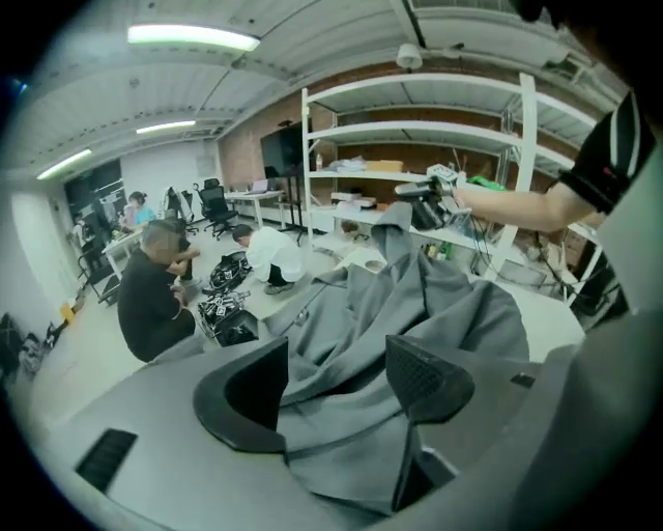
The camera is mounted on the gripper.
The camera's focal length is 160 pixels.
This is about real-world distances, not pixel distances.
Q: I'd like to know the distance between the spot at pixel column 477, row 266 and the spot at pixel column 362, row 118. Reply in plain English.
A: A string stretched from the spot at pixel column 477, row 266 to the spot at pixel column 362, row 118 would measure 2.28 m.
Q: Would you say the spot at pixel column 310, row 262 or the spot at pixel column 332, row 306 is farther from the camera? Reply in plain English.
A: Of the two, the spot at pixel column 310, row 262 and the spot at pixel column 332, row 306, the farther is the spot at pixel column 310, row 262.
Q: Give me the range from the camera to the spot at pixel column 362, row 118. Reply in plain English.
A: The range from the camera to the spot at pixel column 362, row 118 is 1.54 m.
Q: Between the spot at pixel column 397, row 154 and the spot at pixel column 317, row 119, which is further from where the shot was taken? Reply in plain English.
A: Between the spot at pixel column 317, row 119 and the spot at pixel column 397, row 154, the more distant from the lens is the spot at pixel column 317, row 119.
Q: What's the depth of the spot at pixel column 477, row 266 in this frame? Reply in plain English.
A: The estimated depth of the spot at pixel column 477, row 266 from the camera is 1.46 m.
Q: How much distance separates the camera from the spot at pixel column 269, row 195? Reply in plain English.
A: Along the camera's viewing axis, the spot at pixel column 269, row 195 is 2.51 m out.
